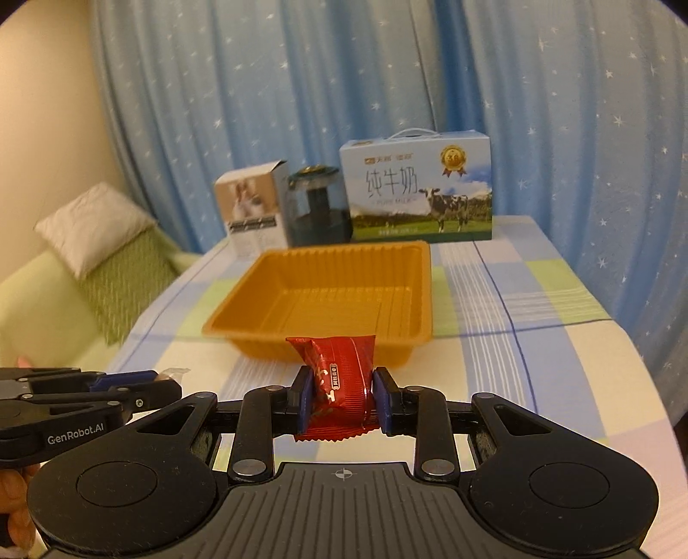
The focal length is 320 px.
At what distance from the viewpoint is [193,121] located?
1.04 m

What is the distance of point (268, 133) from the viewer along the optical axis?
90.6 centimetres

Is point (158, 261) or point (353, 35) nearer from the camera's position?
point (353, 35)

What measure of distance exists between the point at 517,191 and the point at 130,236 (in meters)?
1.37

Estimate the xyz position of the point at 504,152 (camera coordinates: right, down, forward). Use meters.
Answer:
(0.377, -0.340, 0.632)

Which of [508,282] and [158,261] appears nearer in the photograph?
[508,282]

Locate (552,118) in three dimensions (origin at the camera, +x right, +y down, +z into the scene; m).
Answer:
(0.473, -0.406, 0.531)

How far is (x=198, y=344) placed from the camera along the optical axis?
0.47 m

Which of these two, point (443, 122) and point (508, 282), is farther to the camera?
point (443, 122)

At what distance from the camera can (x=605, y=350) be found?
0.30m

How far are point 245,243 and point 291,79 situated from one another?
1.691 feet

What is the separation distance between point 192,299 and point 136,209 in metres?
0.90

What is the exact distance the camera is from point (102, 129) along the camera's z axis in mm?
1143

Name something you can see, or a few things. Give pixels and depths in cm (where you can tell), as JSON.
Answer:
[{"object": "orange plastic tray", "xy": [424, 275], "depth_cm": 39.4}, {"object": "dark glass jar", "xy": [317, 207]}, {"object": "red-wrapped snack", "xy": [340, 379]}, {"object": "white carton", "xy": [254, 213], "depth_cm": 63.4}]

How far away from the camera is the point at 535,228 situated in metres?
0.60

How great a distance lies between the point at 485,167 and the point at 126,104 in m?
1.53

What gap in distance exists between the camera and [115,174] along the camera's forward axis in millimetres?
1288

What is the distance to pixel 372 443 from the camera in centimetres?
29.2
